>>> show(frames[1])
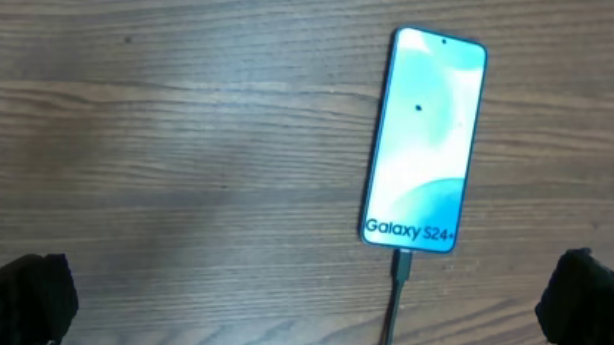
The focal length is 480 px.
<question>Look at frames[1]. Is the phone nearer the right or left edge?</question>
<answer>right</answer>
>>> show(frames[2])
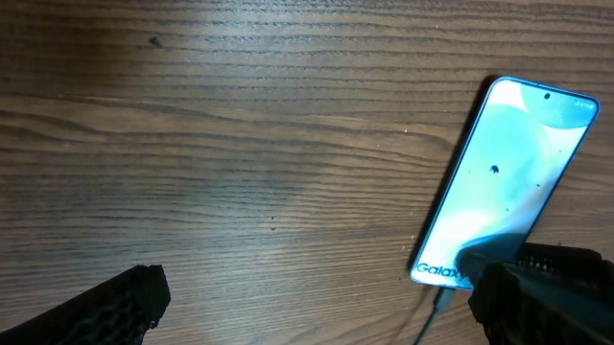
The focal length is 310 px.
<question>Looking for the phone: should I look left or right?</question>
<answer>right</answer>
